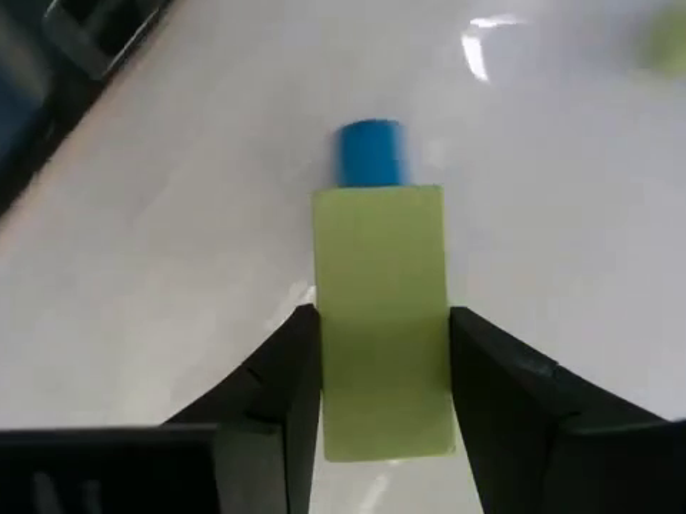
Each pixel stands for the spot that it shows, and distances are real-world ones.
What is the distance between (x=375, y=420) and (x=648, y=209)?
0.20 m

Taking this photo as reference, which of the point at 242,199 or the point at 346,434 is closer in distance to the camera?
the point at 346,434

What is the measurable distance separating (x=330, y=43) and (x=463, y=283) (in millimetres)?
136

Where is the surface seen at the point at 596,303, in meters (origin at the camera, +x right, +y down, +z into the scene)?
(0.119, 0.022, 0.216)

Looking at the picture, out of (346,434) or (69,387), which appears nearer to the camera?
(346,434)

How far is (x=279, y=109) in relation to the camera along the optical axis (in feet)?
0.75

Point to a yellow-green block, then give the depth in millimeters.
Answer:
(382,321), 100 millimeters

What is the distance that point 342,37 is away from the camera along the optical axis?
0.23m

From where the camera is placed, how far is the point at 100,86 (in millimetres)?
225

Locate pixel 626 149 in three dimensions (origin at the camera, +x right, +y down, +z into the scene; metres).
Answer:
(0.141, -0.054, 0.227)

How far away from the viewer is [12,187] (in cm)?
22.2

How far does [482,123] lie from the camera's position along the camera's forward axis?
22.8 centimetres

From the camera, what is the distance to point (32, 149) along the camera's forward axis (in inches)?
8.85

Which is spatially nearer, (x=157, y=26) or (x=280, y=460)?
(x=280, y=460)

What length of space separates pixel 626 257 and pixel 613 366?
0.170 feet

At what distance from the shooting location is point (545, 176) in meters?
0.22

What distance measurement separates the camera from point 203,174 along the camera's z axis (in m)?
0.22

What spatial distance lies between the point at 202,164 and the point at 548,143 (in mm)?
169
